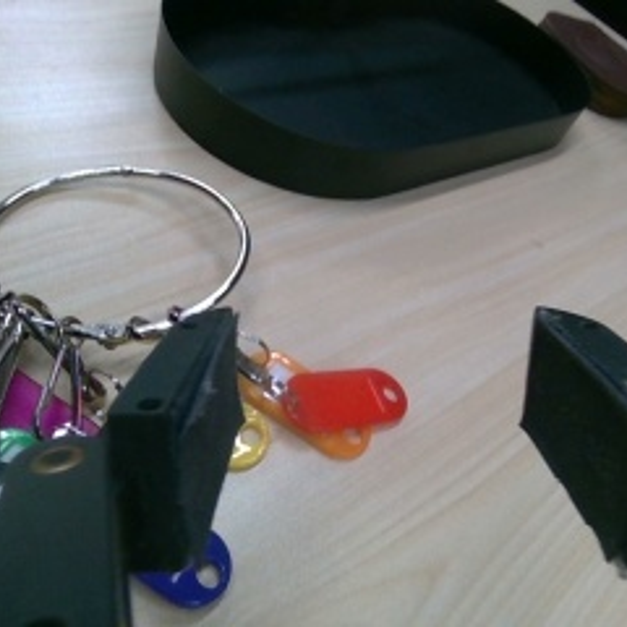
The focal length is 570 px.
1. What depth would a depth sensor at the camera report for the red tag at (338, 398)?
183 millimetres
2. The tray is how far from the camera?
315 millimetres
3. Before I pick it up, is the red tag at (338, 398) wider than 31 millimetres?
no
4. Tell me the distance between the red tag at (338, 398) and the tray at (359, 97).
198 millimetres
